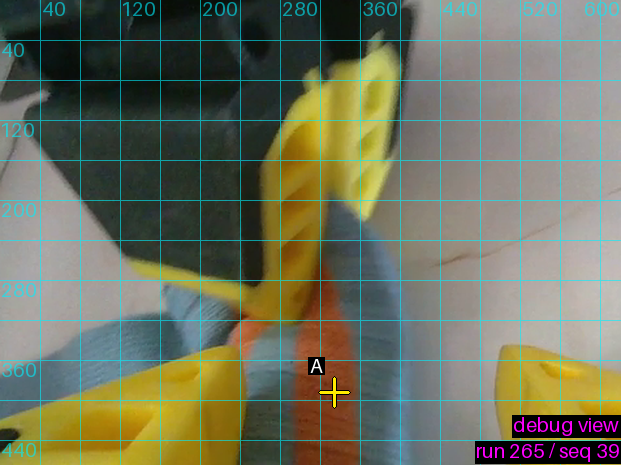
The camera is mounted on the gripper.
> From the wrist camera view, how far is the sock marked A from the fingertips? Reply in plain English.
The sock marked A is located 1cm from the end effector's fingertips.
